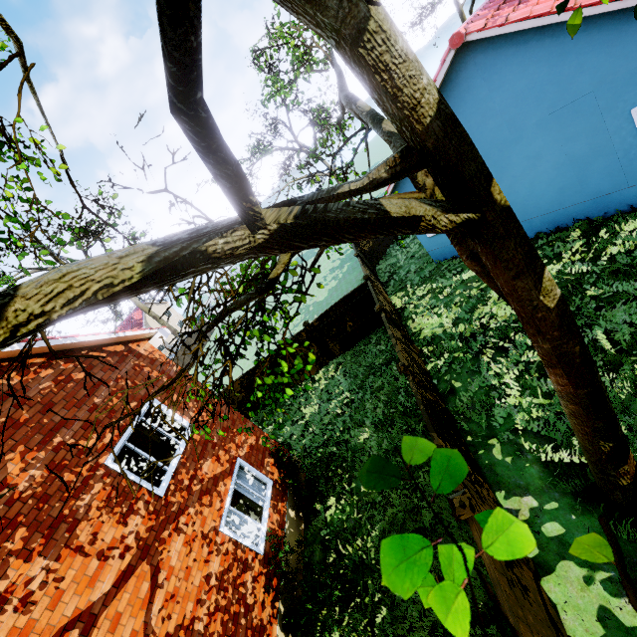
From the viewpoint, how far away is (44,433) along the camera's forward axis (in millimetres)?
5828

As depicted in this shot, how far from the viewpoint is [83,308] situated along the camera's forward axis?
136cm

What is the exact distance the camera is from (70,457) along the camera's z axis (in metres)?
5.92

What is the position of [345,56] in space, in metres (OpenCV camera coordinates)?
(0.20, -1.88, 2.28)

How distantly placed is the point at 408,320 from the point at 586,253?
6119 mm

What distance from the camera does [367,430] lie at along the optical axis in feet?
33.8

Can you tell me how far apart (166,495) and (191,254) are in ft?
23.8

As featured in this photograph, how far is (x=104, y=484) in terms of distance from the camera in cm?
609

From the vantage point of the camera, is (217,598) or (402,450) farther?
(217,598)

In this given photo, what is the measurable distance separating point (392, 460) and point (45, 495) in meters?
7.61

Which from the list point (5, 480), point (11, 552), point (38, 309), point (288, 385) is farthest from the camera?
point (288, 385)

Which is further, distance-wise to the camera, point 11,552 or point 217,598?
point 217,598

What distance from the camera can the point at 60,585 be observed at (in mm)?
4824

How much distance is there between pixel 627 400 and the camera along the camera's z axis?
6148 mm

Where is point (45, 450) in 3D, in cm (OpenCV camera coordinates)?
(-488, 235, 569)

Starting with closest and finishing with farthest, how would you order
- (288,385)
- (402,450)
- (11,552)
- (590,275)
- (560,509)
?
(402,450)
(11,552)
(560,509)
(590,275)
(288,385)

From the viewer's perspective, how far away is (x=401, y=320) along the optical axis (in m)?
13.6

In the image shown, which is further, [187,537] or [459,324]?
[459,324]

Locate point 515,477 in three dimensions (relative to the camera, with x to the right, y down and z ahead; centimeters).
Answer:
(412, 333, 668)

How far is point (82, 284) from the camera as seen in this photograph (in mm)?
1330

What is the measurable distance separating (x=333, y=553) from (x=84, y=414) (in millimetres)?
6745

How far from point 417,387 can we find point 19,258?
752 cm

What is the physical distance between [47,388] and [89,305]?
22.2 ft
